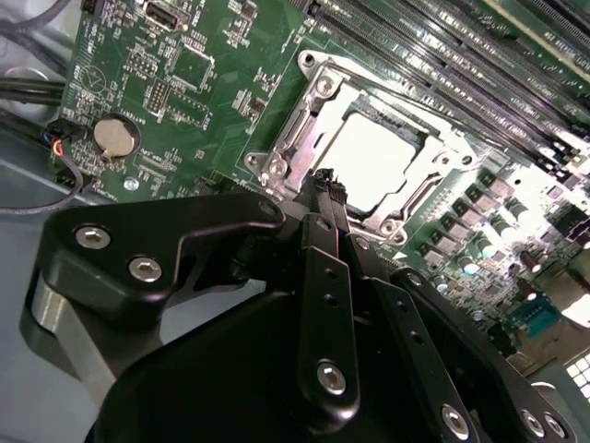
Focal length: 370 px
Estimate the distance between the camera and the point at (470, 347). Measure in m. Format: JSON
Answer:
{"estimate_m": 0.094}
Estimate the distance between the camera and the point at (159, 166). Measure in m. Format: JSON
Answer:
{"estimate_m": 0.195}
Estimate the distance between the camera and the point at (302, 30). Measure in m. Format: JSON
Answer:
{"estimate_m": 0.159}
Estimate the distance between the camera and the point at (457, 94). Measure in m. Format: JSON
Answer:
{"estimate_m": 0.168}
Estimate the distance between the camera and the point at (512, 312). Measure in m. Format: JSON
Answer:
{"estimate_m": 0.237}
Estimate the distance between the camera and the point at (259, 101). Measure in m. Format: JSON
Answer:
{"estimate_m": 0.175}
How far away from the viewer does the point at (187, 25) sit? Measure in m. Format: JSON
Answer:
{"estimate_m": 0.159}
